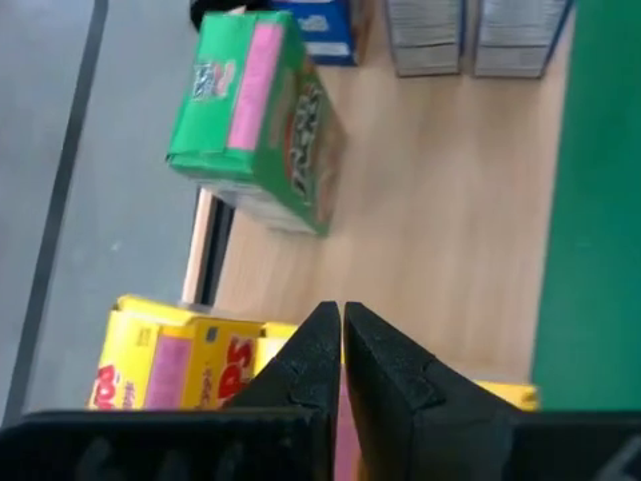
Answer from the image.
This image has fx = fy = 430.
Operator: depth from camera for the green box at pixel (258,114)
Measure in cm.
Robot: ~17.1 centimetres
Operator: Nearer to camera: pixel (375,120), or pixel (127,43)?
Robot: pixel (375,120)
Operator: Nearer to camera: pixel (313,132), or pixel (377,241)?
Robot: pixel (313,132)
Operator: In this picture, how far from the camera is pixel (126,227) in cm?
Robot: ~137.4 centimetres
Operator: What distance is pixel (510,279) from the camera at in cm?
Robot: ~24.9 centimetres
